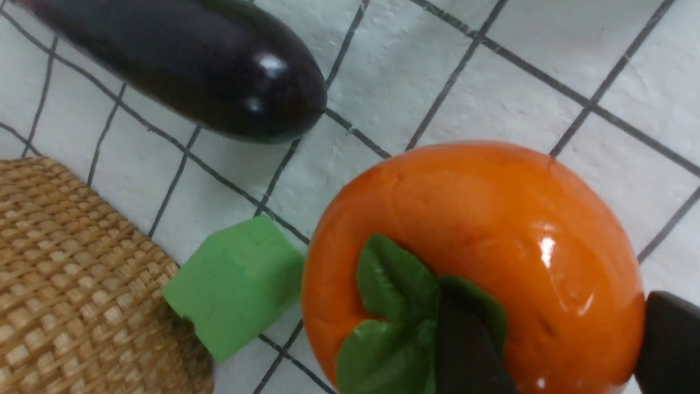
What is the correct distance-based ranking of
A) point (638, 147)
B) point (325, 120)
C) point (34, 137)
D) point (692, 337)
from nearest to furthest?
point (692, 337)
point (638, 147)
point (325, 120)
point (34, 137)

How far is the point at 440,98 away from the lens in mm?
174

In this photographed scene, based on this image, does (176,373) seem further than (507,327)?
Yes

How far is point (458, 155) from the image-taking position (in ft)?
0.369

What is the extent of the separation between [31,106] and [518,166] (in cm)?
23.9

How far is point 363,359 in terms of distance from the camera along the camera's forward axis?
117 mm

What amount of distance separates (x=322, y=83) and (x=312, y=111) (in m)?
0.011

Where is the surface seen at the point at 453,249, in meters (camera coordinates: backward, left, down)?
(-0.103, -0.021, 0.011)

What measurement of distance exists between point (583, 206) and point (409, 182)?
3.5 centimetres

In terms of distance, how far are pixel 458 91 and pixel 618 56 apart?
0.158ft

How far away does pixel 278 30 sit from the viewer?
0.527ft

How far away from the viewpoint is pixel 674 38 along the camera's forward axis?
14.7cm

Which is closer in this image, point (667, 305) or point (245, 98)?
point (667, 305)

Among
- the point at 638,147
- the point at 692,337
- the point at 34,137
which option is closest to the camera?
the point at 692,337

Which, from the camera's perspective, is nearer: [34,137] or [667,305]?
[667,305]

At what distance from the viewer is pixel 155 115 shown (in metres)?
0.222

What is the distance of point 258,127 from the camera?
16.5cm

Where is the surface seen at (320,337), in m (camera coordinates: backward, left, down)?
(-0.127, 0.007, 0.035)

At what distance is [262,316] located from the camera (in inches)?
7.05

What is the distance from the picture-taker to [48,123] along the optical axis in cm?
24.7

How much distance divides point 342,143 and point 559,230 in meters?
0.106

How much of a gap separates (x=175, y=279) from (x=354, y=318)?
0.091 meters

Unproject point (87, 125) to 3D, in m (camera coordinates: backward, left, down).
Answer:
(-0.238, 0.120, -0.033)
